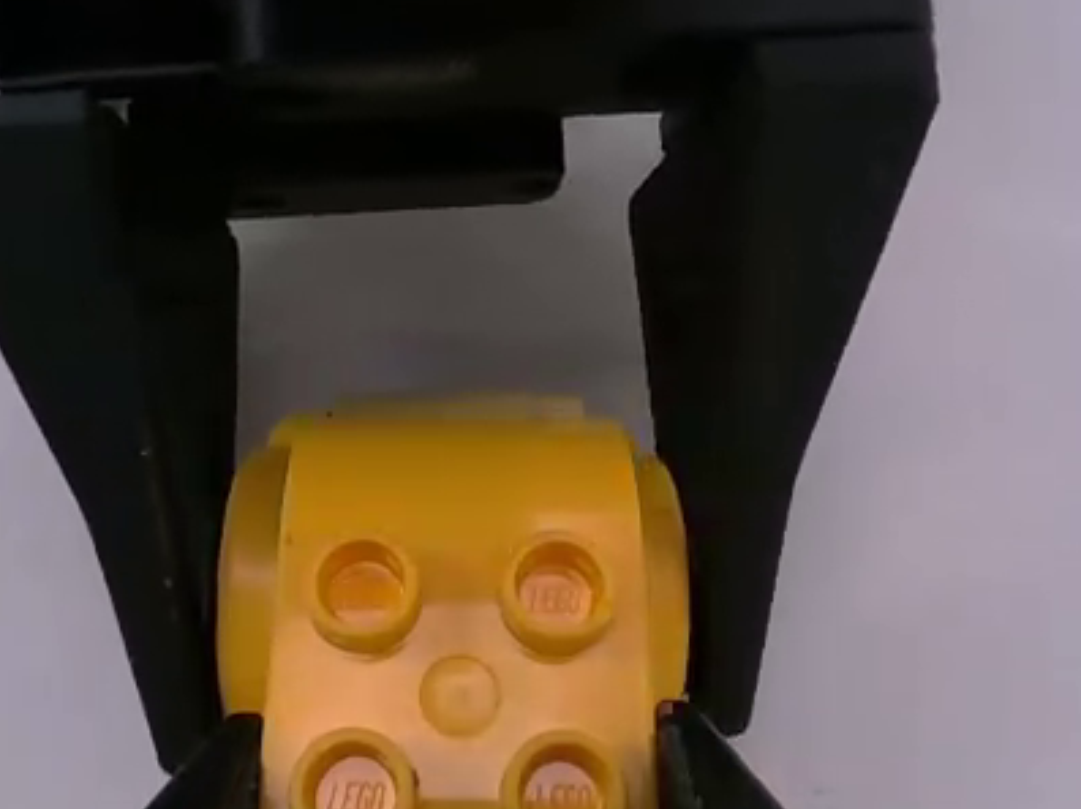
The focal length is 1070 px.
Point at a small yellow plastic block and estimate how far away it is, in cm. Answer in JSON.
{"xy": [453, 576], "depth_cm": 9.2}
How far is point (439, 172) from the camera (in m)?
0.14
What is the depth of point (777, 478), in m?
0.12
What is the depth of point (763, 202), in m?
0.11
